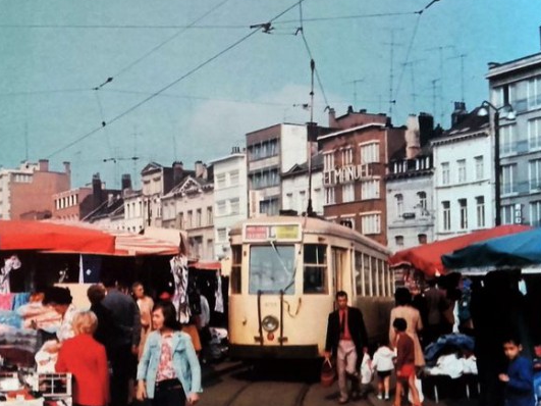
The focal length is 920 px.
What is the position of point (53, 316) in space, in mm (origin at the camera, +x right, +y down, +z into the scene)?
(-2541, 1330, 10751)

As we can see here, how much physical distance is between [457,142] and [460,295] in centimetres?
3594

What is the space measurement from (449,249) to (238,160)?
50.7 meters

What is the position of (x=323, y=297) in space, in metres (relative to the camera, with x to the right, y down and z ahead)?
(0.94, 1.66, 16.26)

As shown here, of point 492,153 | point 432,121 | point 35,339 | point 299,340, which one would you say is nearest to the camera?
point 35,339

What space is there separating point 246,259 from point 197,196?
170ft

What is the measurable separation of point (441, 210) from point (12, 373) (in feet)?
147

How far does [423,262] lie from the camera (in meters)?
16.6

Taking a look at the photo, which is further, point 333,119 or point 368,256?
point 333,119

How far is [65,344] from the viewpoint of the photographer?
28.1ft

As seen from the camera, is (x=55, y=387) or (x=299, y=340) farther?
(x=299, y=340)

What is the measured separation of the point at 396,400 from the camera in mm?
12643

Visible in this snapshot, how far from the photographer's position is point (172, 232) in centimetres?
1594

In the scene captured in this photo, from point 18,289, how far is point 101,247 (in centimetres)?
333

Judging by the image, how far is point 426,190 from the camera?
5453 centimetres

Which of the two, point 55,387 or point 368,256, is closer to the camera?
point 55,387

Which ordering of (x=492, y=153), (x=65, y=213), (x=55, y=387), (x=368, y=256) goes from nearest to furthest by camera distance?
1. (x=55, y=387)
2. (x=368, y=256)
3. (x=65, y=213)
4. (x=492, y=153)

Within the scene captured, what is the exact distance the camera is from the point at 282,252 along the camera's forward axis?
16441 millimetres

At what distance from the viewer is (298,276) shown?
53.3 ft

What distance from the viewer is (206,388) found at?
16.0 meters

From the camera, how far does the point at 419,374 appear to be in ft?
43.3

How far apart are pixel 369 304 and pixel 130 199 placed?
47.4 metres

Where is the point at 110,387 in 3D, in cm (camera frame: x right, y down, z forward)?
(-200, 230, 1150)
